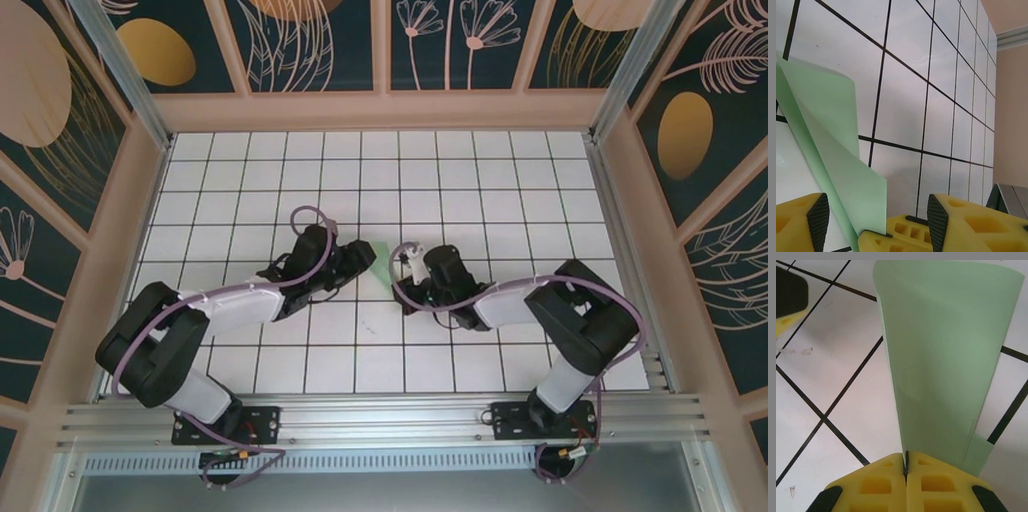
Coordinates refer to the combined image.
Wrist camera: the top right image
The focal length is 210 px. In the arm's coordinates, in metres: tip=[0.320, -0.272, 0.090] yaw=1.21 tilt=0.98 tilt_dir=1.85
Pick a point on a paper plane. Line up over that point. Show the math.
Paper plane: pixel (829, 142)
Spot straight below the gripper: (790, 179)
Gap right in the picture ≈ 0.027 m
Gap up in the picture ≈ 0.027 m
Picture right, in the arm's axes = (cos(yaw), sin(yaw)) = (cos(1.21), sin(1.21)) = (0.353, 0.936)
Picture up, in the arm's axes = (-sin(yaw), cos(yaw)) = (-0.936, 0.353)
Move = gap right × picture right + gap up × picture up = 0.027 × (0.353, 0.936) + 0.027 × (-0.936, 0.353) = (-0.016, 0.035) m
Goal = tip + move = (0.320, -0.272) + (-0.016, 0.035) = (0.304, -0.237) m
Length of the move = √((-0.016)² + 0.035²) = 0.038 m
Lined up to begin with (within 0.02 m)? 0.038 ≥ 0.02, so no
